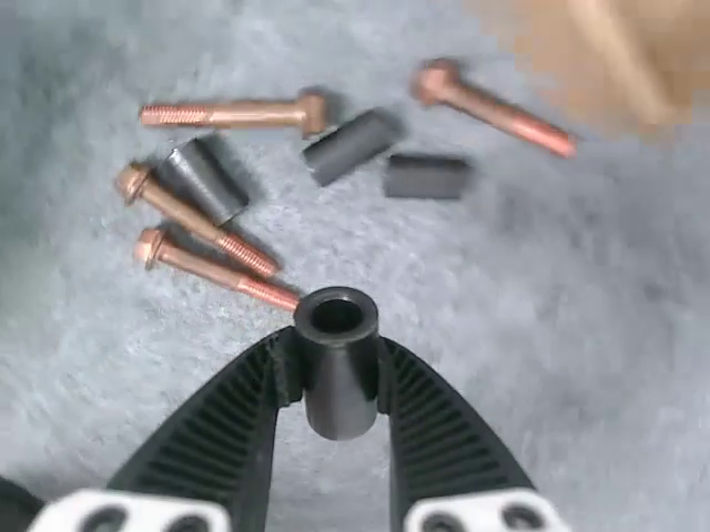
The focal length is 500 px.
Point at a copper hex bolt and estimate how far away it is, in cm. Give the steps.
Pixel: (151, 248)
Edge pixels: (135, 244), (284, 288)
Span in the image = sqrt((284 - 135)^2 + (288 - 244)^2) = 155 px
Physical span: about 6.8 cm
Distance = focal length * physical span / span in the image = 500 * 6.8 / 155 = 21.9 cm
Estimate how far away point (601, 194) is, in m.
0.234
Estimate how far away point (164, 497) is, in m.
0.078
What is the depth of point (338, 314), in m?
0.125
